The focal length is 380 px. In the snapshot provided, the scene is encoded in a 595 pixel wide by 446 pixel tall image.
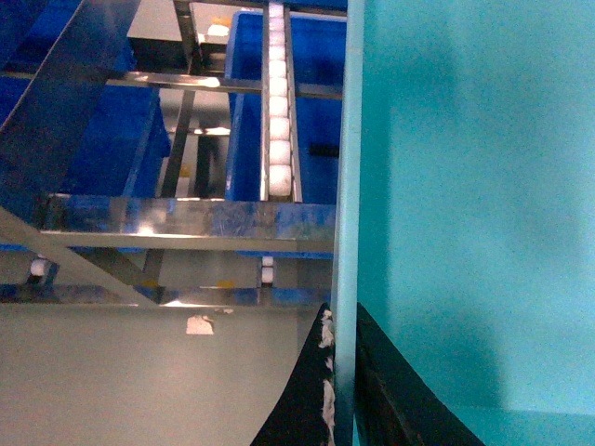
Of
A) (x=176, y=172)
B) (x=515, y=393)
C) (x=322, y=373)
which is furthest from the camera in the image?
(x=176, y=172)

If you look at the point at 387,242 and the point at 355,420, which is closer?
the point at 355,420

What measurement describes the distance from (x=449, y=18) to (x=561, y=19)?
0.061 meters

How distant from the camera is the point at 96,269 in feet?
1.404

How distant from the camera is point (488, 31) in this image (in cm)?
19.8

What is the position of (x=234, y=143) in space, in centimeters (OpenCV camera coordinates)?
(-12.6, -16.0, 68.7)

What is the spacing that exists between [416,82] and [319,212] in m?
0.185

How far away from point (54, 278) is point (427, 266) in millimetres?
768

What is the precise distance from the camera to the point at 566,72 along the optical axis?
0.641 ft

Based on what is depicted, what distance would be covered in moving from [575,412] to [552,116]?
0.468ft

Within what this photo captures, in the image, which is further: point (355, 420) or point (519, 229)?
point (519, 229)

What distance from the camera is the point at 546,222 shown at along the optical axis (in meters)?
0.181

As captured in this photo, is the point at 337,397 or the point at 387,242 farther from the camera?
the point at 387,242

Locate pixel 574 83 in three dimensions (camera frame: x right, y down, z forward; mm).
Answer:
(143, -78, 194)

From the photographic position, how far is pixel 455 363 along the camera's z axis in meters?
0.164

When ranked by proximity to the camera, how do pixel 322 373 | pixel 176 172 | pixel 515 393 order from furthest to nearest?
pixel 176 172, pixel 515 393, pixel 322 373

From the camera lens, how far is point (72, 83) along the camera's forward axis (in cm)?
37.6

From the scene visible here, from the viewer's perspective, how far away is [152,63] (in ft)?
3.353

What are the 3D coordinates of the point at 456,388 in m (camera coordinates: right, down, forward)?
(0.067, 0.070, 0.162)

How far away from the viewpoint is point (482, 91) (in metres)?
0.192

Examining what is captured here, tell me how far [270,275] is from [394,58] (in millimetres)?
598

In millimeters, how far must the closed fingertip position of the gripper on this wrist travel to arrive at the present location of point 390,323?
74

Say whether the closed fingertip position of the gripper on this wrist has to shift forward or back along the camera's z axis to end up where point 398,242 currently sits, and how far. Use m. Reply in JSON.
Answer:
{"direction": "forward", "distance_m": 0.074}

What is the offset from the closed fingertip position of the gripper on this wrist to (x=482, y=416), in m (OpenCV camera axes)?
(0.067, 0.056, 0.056)

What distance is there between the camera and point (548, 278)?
6.91 inches

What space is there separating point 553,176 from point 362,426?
168 millimetres

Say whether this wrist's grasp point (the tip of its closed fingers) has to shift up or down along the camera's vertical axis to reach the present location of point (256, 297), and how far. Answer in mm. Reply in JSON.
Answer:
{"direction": "down", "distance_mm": 110}
